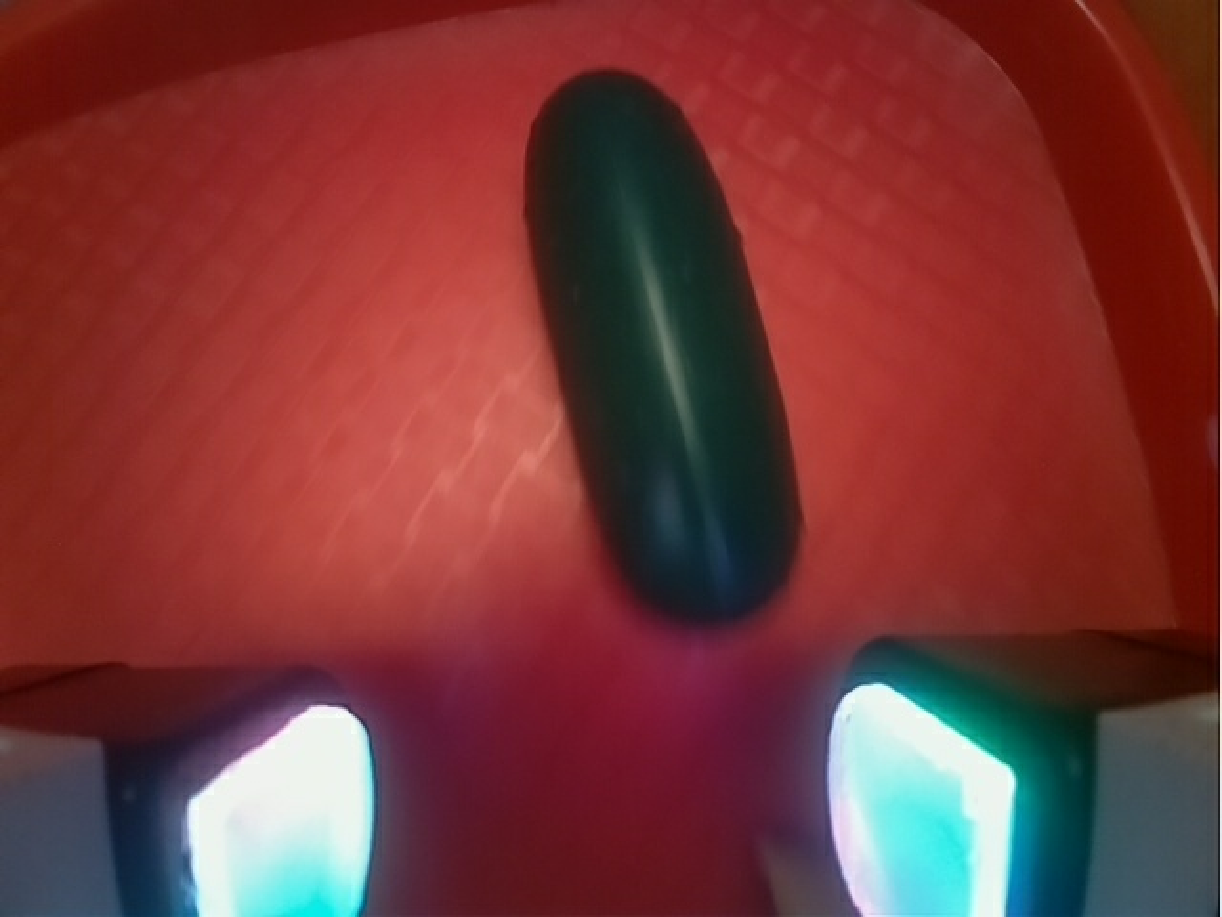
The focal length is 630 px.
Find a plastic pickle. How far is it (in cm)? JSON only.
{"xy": [661, 342], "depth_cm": 8.0}
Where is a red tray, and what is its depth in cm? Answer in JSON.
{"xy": [231, 381], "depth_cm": 9.6}
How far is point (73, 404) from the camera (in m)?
0.095
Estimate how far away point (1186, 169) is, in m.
0.089
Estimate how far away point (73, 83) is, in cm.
9.7
